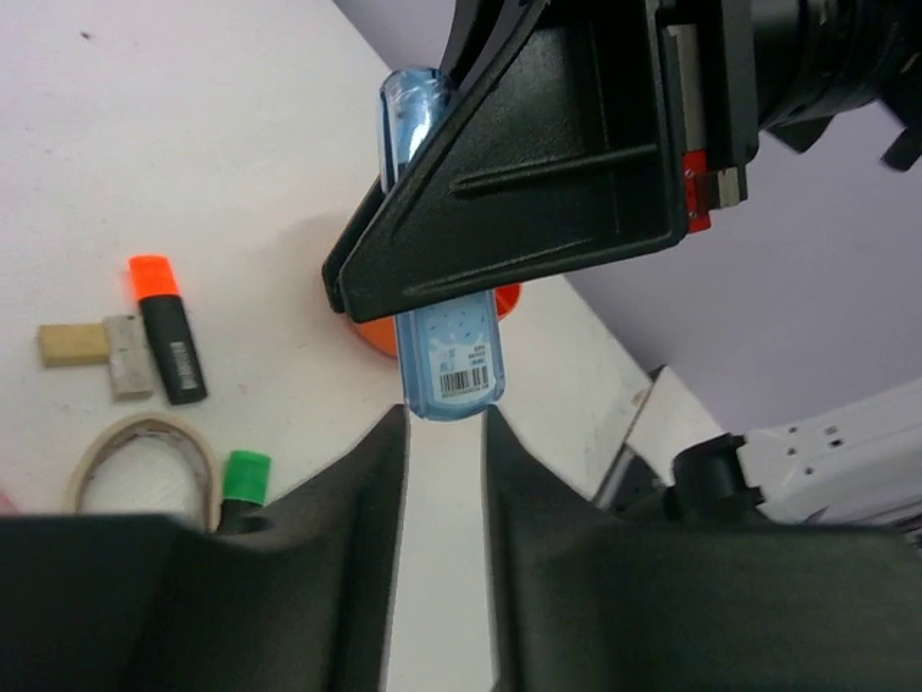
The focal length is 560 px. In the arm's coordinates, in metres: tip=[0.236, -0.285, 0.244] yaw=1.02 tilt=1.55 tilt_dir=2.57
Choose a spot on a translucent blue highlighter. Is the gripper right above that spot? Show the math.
Translucent blue highlighter: at (450, 353)
Spot straight below the gripper: (439, 443)
Gap right in the image ~ -0.010 m
Gap up in the image ~ 0.013 m
Image right, in the arm's axes = (cos(yaw), sin(yaw)) = (cos(1.02), sin(1.02)) = (0.523, 0.852)
Image up, in the arm's axes = (-sin(yaw), cos(yaw)) = (-0.852, 0.523)
Move = gap right * image right + gap up * image up = -0.010 * (0.523, 0.852) + 0.013 * (-0.852, 0.523) = (-0.016, -0.002) m
Goal = tip + move = (0.236, -0.285) + (-0.016, -0.002) = (0.220, -0.287) m
Length of the move = sqrt((-0.016)**2 + (-0.002)**2) = 0.016 m
Lined up (within 0.02 m)? 0.016 < 0.02, so yes
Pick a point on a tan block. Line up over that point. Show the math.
Tan block: at (71, 345)
Spot straight below the gripper: (439, 443)
Gap right in the image ~ -0.112 m
Gap up in the image ~ 0.134 m
Image right, in the arm's axes = (cos(yaw), sin(yaw)) = (cos(1.02), sin(1.02)) = (0.523, 0.852)
Image up, in the arm's axes = (-sin(yaw), cos(yaw)) = (-0.852, 0.523)
Move = gap right * image right + gap up * image up = -0.112 * (0.523, 0.852) + 0.134 * (-0.852, 0.523) = (-0.173, -0.025) m
Goal = tip + move = (0.236, -0.285) + (-0.173, -0.025) = (0.063, -0.310) m
Length of the move = sqrt((-0.173)**2 + (-0.025)**2) = 0.175 m
Already lined up (within 0.02 m)? 0.175 >= 0.02, so no
